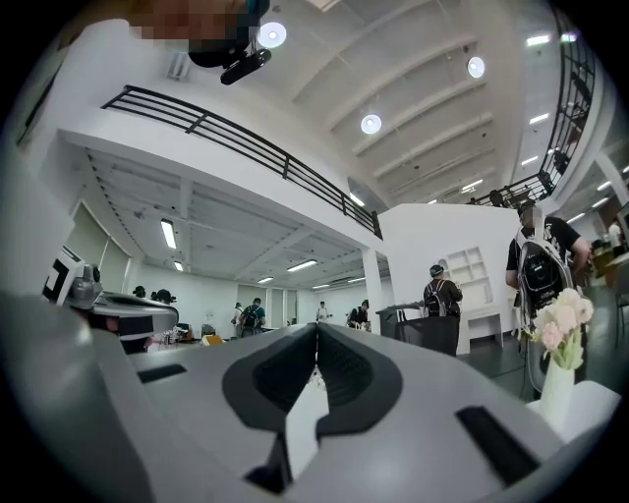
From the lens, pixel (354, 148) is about 16 ft away.
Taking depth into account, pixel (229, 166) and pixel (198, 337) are 22 ft apart.
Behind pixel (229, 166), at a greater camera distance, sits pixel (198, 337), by 10 ft.
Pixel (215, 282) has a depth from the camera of 19 ft.
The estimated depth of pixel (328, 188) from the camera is 11 ft.
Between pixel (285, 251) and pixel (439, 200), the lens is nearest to pixel (285, 251).
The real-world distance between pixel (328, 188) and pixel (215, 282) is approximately 20 ft.
